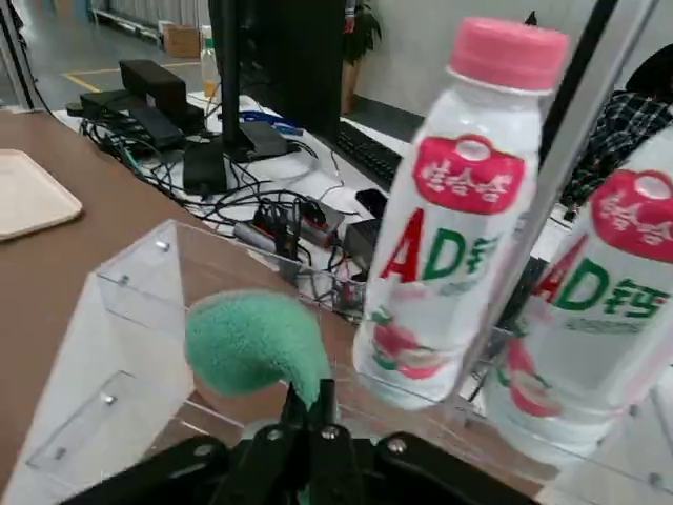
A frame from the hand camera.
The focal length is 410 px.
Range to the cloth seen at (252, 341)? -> 5.7 inches
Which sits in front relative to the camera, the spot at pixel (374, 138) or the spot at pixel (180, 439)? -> the spot at pixel (180, 439)
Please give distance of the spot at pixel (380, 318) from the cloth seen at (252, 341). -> 3.3 inches
